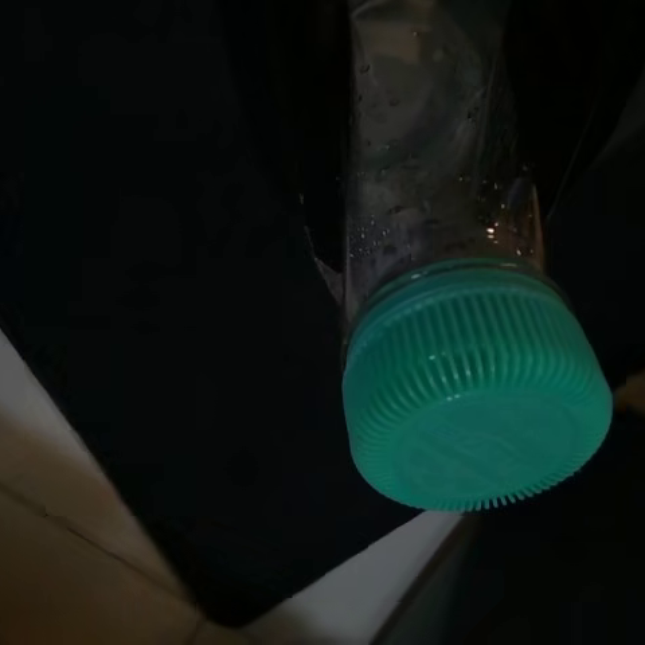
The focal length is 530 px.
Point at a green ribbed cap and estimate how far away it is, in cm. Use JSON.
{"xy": [480, 399], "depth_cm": 6.3}
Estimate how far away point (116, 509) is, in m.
0.603
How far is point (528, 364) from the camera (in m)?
0.061
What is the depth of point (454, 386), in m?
0.062
